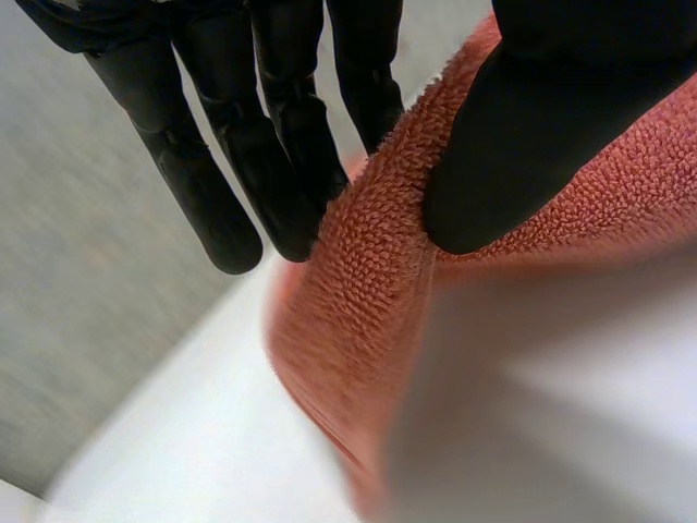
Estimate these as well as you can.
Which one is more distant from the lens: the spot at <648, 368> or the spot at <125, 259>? the spot at <125, 259>
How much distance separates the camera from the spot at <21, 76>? Close to 18.2 inches.
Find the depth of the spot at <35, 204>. Its depth is about 18.9 inches.
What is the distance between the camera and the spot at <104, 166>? Estimated at 19.9 inches.
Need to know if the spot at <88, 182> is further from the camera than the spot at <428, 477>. yes
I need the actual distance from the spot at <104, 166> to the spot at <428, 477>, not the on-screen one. Roughly 20.1 inches.
